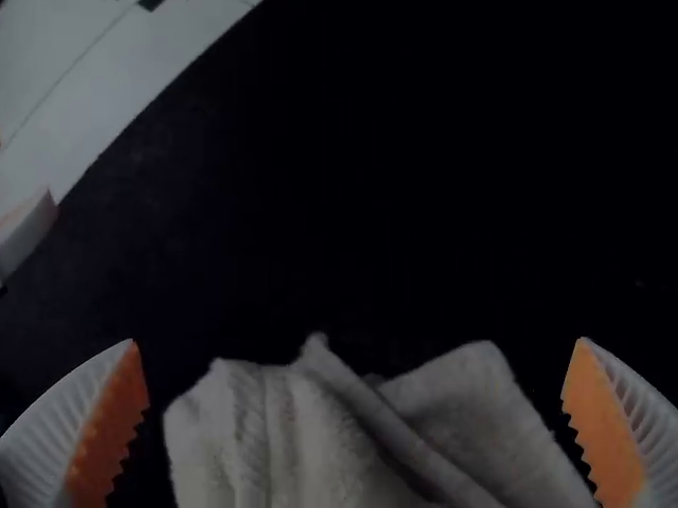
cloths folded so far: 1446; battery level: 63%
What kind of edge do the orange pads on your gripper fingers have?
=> jagged, saw-like teeth
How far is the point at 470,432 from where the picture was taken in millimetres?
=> 204 millimeters
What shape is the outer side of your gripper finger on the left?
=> It is a curved arc that narrows to a tip at the top.
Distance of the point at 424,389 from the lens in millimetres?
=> 209 millimeters
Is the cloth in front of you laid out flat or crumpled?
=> crumpled
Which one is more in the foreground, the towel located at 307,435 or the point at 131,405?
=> the point at 131,405
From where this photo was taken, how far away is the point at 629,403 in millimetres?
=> 96 millimeters
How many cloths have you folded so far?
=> 1446 cloths
